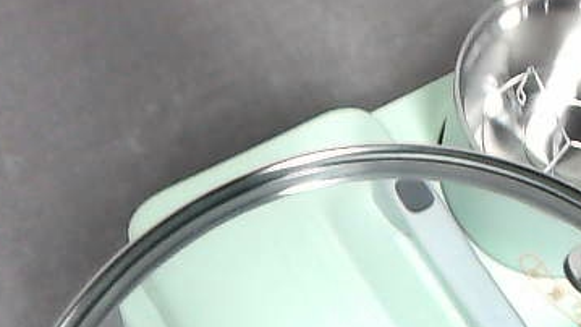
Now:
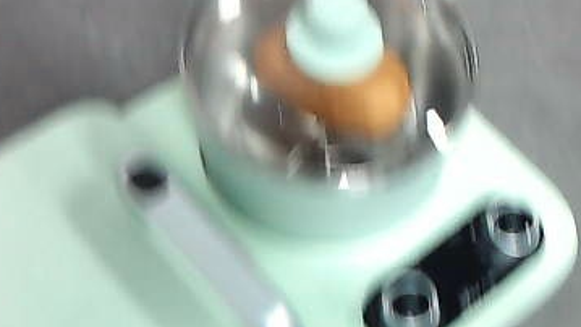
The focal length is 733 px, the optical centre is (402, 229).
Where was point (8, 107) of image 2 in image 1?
[254, 90]
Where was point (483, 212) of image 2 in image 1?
out of view
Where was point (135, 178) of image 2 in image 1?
[404, 190]
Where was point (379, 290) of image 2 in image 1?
out of view
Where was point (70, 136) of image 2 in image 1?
[333, 136]
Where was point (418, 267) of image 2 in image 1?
out of view
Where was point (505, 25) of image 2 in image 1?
out of view
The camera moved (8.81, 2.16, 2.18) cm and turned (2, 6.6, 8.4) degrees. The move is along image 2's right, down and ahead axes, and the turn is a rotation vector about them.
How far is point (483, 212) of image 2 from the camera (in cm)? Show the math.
In image 1: out of view, so can't triangulate
Depth ≈ 46.1 cm
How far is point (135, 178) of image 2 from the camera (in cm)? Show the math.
In image 1: (404, 190)
Lens distortion: small
Without the rotation = (404, 190) rotated by (-2, -6.6, -8.4) degrees = (316, 222)
Disparity in x = 316 - 135 = 181 px
Pixels from centre = 316 - 402 = -86 px
Depth = (focal length · move right - pixels from centre · move ahead) / disparity = (733 · 8.81 - (-86) · 2.18) / 181 = (6457.73 - (-187.48)) / 181 = 6645.21 / 181 = 36.7 cm
